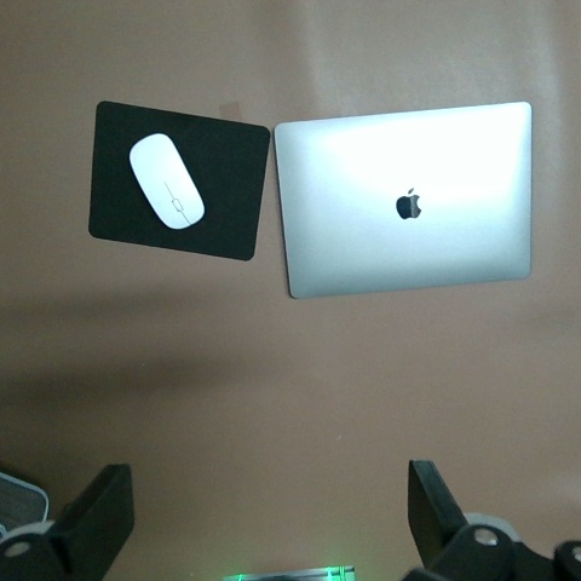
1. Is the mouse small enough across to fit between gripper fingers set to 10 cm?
Yes
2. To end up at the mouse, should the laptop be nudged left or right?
Left
